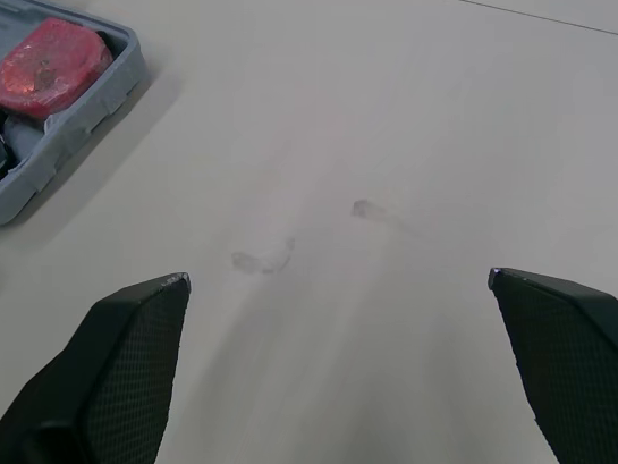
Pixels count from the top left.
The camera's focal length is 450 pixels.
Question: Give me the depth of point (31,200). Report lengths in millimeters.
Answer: It's roughly 198 mm from the lens.

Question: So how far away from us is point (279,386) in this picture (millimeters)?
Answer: Somewhere near 148 mm.

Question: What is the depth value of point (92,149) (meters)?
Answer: Depth: 0.211 m.

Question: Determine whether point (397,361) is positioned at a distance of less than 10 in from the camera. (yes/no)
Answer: yes

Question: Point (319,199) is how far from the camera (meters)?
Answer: 0.186 m from the camera.

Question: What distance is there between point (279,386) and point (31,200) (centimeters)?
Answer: I'd say 14.3 cm.

